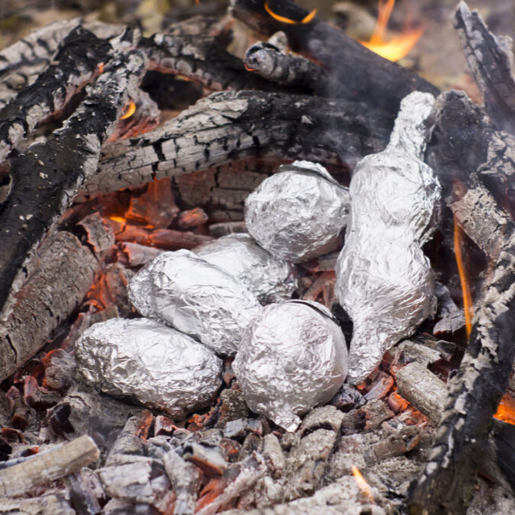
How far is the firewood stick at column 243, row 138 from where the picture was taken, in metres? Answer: 0.526 m
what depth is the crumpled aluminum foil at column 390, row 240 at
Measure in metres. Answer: 0.453 m
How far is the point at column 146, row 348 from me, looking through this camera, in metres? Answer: 0.430 m
